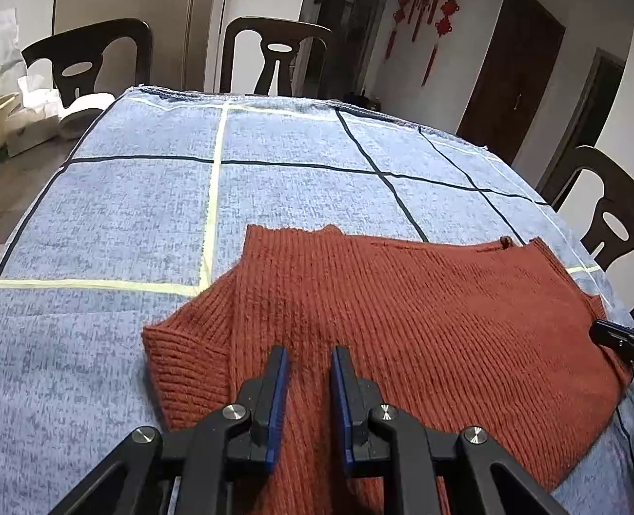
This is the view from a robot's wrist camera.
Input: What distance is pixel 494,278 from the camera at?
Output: 209 millimeters
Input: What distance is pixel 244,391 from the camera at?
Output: 89 millimeters
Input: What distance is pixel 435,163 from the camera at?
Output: 391 millimeters
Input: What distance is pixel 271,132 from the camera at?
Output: 337 millimeters
